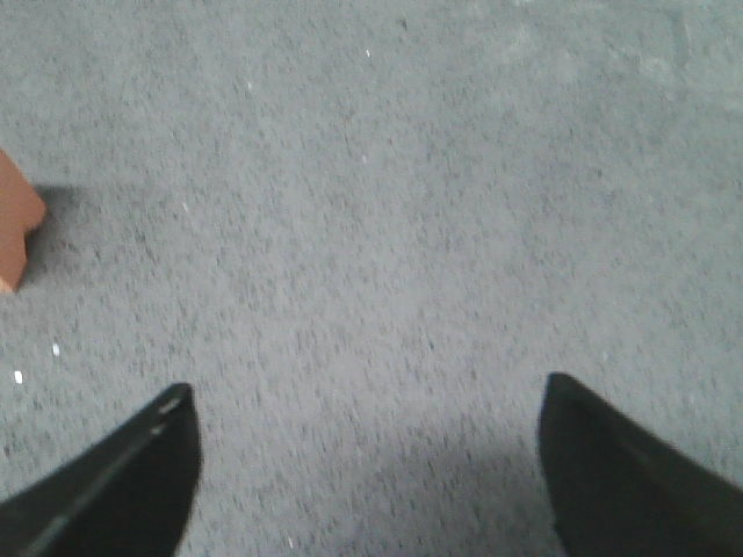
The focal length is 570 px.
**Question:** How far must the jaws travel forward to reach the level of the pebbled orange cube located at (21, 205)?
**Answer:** 22.4 cm in the pointing direction.

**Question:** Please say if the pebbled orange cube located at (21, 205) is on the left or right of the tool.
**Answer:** Hmm, left.

